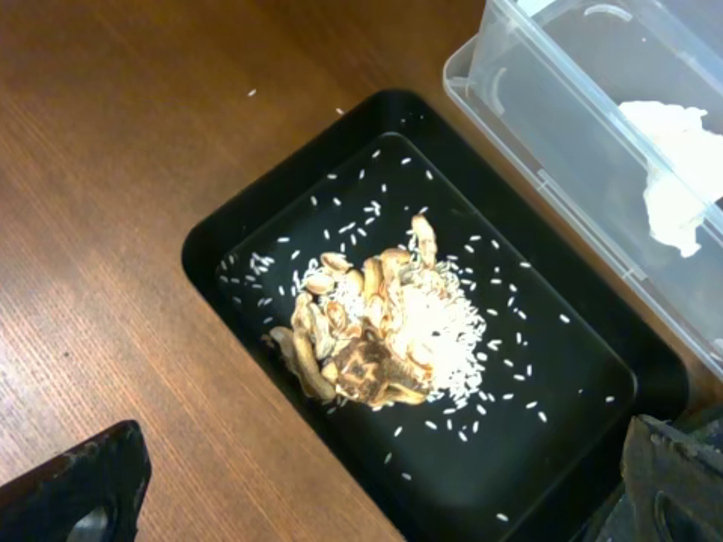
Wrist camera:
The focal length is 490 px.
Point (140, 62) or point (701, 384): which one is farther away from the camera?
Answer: point (140, 62)
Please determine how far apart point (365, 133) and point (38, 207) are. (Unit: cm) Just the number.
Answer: 22.8
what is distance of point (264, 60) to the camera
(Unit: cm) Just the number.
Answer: 37.7
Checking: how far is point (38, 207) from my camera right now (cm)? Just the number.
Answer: 34.3
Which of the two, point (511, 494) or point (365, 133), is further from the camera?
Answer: point (365, 133)
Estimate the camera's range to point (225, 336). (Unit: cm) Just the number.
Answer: 32.0
